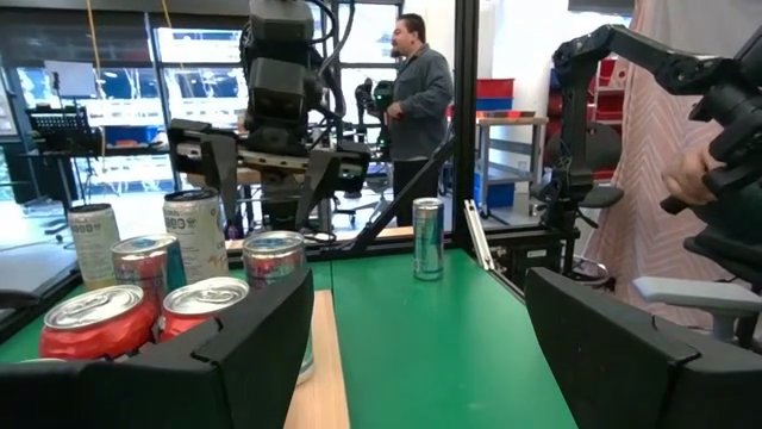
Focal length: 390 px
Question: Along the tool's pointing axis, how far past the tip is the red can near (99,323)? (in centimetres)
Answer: Approximately 10.1 centimetres.

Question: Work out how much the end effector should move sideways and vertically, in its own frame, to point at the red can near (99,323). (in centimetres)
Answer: Left: 18.6 centimetres / down: 8.6 centimetres.

